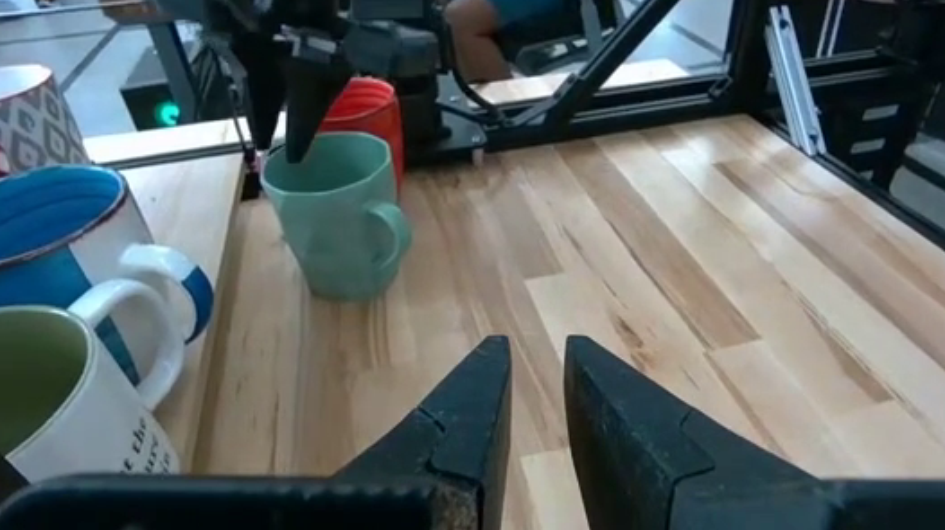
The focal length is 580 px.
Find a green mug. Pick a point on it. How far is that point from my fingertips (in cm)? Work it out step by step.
Where the fingertips would meet: pixel (544, 364), depth ≈ 11.0 cm
Green mug: pixel (345, 223), depth ≈ 38.0 cm
Ahead = object depth - fingertip depth = 38.0 - 11.0 = 27.0 cm
Right of the fingertips ≈ -10.5 cm
Down from the fingertips ≈ -4.4 cm
Total distance = √(ahead² + right² + down²) = √(27.0² + (-10.5)² + (-4.4)²) = 29.3 cm
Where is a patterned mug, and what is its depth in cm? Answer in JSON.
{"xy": [9, 96], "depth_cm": 37.2}
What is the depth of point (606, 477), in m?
0.080
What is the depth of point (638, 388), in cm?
8.1
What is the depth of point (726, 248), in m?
0.453
